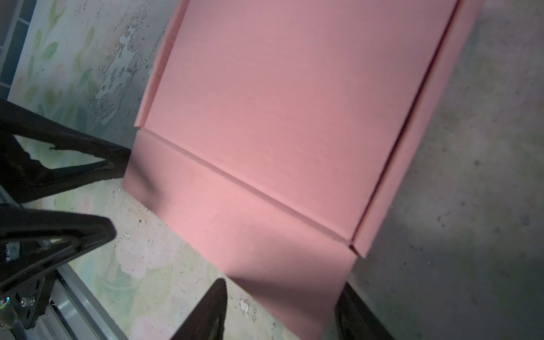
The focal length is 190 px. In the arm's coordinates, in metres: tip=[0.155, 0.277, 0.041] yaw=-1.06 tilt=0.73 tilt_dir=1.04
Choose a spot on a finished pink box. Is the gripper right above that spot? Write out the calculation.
Finished pink box: pixel (293, 92)
Going straight down, the gripper lands at: (274, 287)
Gap right in the image ≈ 0.017 m
Gap up in the image ≈ 0.085 m
Image right, in the arm's axes = (cos(yaw), sin(yaw)) = (cos(-1.06), sin(-1.06)) = (0.489, -0.872)
Image up, in the arm's axes = (-sin(yaw), cos(yaw)) = (0.872, 0.489)
Move = gap right × image right + gap up × image up = 0.017 × (0.489, -0.872) + 0.085 × (0.872, 0.489) = (0.082, 0.027) m
New position = tip + move = (0.155, 0.277) + (0.082, 0.027) = (0.237, 0.304) m
Distance to move = √(0.082² + 0.027²) = 0.086 m
Lined up (within 0.02 m)? 0.086 ≥ 0.02, so no
